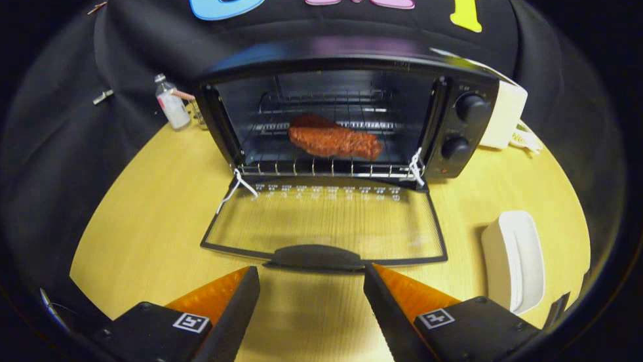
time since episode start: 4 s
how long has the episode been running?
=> 4 seconds
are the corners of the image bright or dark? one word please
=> dark
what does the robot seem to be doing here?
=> it seems to be putting food into a small oven or taking it out.
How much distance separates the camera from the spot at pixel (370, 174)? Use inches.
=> Approximately 9.9 in.
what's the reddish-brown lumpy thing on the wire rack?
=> it looks like a piece of cooked meat, maybe fake chicken.
